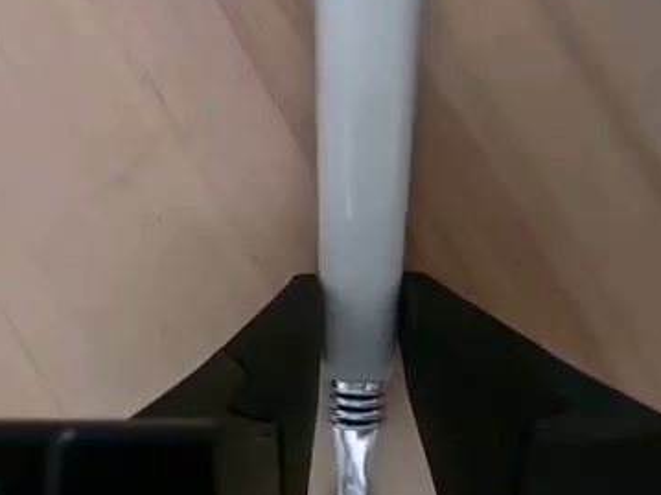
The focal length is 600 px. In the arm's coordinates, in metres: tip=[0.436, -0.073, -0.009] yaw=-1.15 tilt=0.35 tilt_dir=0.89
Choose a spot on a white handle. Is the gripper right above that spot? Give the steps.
White handle: at (361, 341)
Going straight down, the gripper lands at: (366, 292)
Gap right in the image ≈ -0.001 m
Gap up in the image ≈ -0.006 m
Image right, in the arm's axes = (cos(yaw), sin(yaw)) = (cos(-1.15), sin(-1.15)) = (0.408, -0.913)
Image up, in the arm's axes = (-sin(yaw), cos(yaw)) = (0.913, 0.408)
Move = gap right × image right + gap up × image up = -0.001 × (0.408, -0.913) + (-0.006) × (0.913, 0.408) = (-0.006, -0.002) m
Goal = tip + move = (0.436, -0.073) + (-0.006, -0.002) = (0.430, -0.075) m
Distance to move = √((-0.006)² + (-0.002)²) = 0.006 m
Lined up (within 0.02 m)? 0.006 < 0.02, so yes
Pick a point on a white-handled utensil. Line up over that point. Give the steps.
White-handled utensil: at (369, 80)
Going straight down, the gripper lands at: (366, 292)
Gap right in the image ≈ 0.002 m
Gap up in the image ≈ 0.035 m
Image right, in the arm's axes = (cos(yaw), sin(yaw)) = (cos(-1.15), sin(-1.15)) = (0.408, -0.913)
Image up, in the arm's axes = (-sin(yaw), cos(yaw)) = (0.913, 0.408)
Move = gap right × image right + gap up × image up = 0.002 × (0.408, -0.913) + 0.035 × (0.913, 0.408) = (0.033, 0.012) m
Goal = tip + move = (0.436, -0.073) + (0.033, 0.012) = (0.469, -0.061) m
Distance to move = √(0.033² + 0.012²) = 0.035 m
Lined up before the move (within 0.02 m)? 0.035 ≥ 0.02, so no
